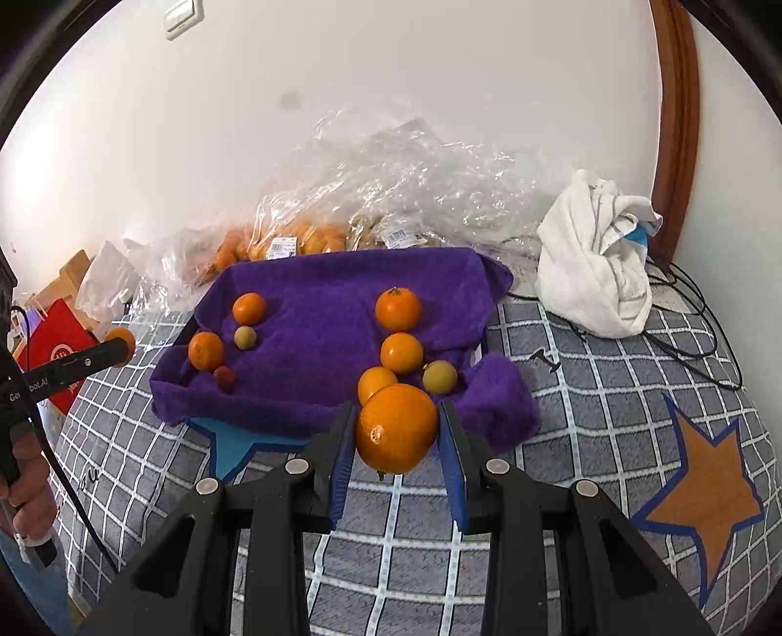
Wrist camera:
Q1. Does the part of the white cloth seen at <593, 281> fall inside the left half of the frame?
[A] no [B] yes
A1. A

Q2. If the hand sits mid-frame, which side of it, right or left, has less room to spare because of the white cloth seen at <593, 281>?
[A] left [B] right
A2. B

